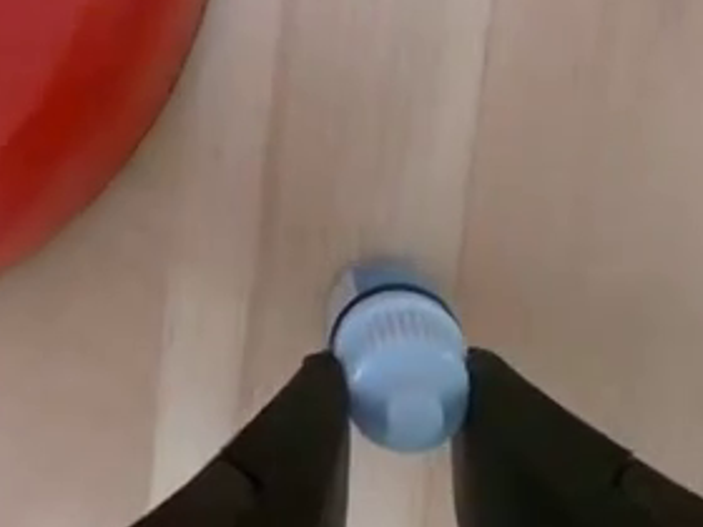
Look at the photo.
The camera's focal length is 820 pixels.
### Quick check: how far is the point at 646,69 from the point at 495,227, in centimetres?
3.4 centimetres.

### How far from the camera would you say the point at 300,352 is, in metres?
0.131 metres.

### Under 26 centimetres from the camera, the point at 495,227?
Yes.

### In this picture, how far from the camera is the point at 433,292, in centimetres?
13.1 centimetres.

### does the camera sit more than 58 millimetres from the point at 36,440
Yes.

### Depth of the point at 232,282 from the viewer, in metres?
0.130 metres.

